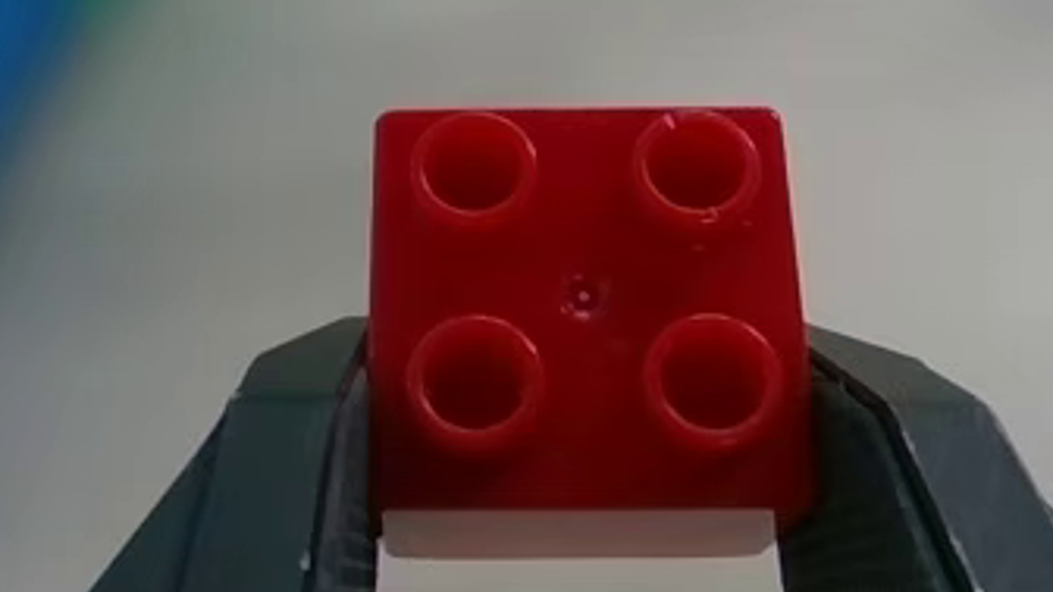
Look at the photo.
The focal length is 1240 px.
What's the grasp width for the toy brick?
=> 3.2 centimetres
